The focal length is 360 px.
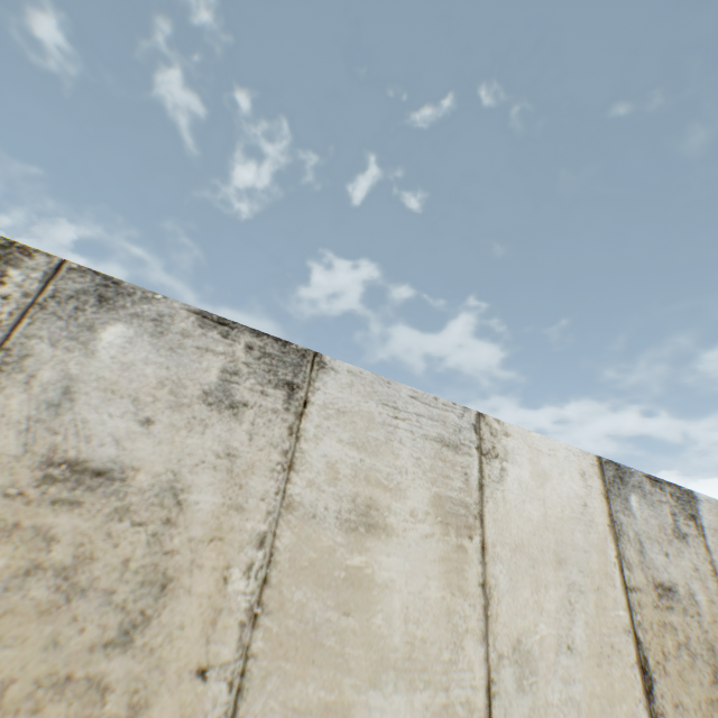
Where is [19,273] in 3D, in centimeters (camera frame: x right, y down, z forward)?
(-144, -37, 153)

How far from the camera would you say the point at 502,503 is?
7.30 ft

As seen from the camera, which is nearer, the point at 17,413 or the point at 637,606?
the point at 17,413

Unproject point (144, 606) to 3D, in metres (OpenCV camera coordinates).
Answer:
(-0.77, 0.89, 1.29)

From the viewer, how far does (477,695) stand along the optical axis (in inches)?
67.1

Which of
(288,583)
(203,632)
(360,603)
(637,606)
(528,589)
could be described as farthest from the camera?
(637,606)

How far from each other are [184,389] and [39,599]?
0.84 metres

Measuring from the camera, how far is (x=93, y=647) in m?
1.20

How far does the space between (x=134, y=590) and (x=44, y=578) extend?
28 cm

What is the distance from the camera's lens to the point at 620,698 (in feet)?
6.76

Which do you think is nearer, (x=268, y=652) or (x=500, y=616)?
(x=268, y=652)

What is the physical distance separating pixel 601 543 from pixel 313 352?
2.38m

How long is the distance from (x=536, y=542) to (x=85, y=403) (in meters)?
2.53

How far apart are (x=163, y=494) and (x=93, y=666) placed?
0.55 m

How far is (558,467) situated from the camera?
2588 mm

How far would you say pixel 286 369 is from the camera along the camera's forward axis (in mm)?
1917

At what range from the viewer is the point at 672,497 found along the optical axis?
310 cm

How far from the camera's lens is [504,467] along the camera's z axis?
2.35m

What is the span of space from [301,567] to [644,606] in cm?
247

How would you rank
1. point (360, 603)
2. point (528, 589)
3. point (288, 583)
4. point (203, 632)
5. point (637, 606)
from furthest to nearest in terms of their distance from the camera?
1. point (637, 606)
2. point (528, 589)
3. point (360, 603)
4. point (288, 583)
5. point (203, 632)

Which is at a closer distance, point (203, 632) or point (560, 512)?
point (203, 632)

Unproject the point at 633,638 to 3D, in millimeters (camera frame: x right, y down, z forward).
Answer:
(1740, 1776, 2277)

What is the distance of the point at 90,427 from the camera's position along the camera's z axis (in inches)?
56.2
